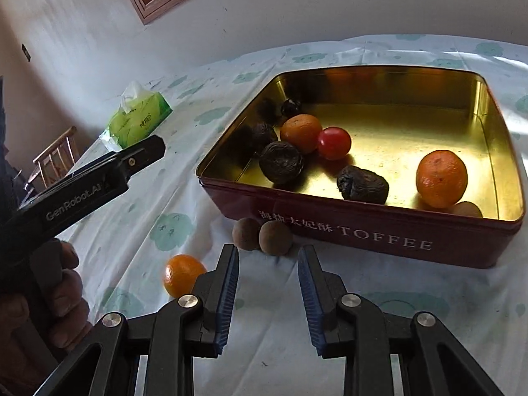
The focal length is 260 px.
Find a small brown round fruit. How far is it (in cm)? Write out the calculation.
Position in the image: (275, 239)
Endpoints: (275, 220), (275, 255)
Size in the image = 255 - 220 = 35 px
Physical size: about 2.5 cm
Depth = focal length * physical size / size in the image = 260 * 2.5 / 35 = 18.6 cm
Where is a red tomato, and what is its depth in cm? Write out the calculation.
Position in the image: (333, 139)
Endpoints: (317, 143), (351, 143)
Size in the image = 351 - 317 = 34 px
Physical size: about 2.9 cm
Depth = focal length * physical size / size in the image = 260 * 2.9 / 34 = 22.2 cm
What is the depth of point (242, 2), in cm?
57.6
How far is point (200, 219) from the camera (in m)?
0.236
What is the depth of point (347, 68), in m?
0.243
